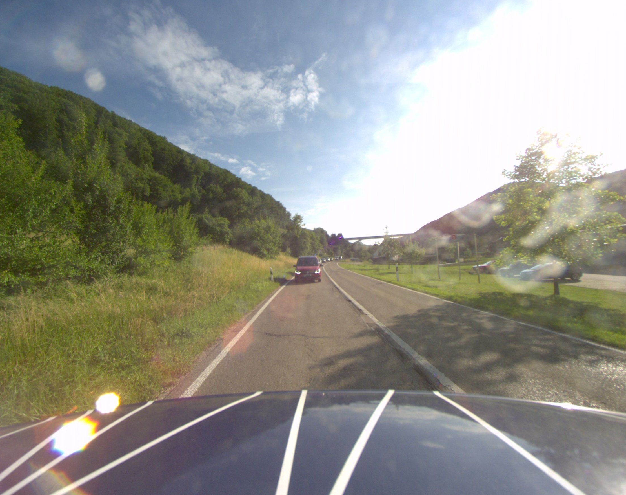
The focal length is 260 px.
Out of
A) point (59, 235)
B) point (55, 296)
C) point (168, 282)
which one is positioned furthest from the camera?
point (168, 282)

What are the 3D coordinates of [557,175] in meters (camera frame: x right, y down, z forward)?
(9.64, -2.81, 10.65)

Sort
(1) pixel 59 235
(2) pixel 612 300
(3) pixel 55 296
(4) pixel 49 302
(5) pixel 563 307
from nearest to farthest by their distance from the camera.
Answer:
(4) pixel 49 302 → (3) pixel 55 296 → (1) pixel 59 235 → (5) pixel 563 307 → (2) pixel 612 300

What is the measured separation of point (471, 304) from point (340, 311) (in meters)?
4.19

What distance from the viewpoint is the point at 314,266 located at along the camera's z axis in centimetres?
1749

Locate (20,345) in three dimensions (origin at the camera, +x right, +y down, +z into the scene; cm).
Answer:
(-402, 134, 331)

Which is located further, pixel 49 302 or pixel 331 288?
pixel 331 288

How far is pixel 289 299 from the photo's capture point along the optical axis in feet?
34.7

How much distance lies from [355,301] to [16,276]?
9.67 meters

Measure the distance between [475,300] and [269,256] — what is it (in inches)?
1140

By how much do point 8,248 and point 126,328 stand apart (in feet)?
11.4

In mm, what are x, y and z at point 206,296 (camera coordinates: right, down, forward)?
(-3833, 1775, 8945)

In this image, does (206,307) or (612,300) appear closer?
(206,307)

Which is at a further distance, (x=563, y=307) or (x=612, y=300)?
(x=612, y=300)

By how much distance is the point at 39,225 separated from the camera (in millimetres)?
6409

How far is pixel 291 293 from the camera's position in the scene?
12353mm

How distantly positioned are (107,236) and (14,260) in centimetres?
301

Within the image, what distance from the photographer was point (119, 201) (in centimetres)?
967

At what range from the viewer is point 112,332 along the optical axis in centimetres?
462

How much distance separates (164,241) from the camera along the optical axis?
42.3 ft

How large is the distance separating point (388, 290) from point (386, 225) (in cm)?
3162

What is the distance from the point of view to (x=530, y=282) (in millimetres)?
21614

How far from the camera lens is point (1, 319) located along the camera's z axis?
16.4 ft
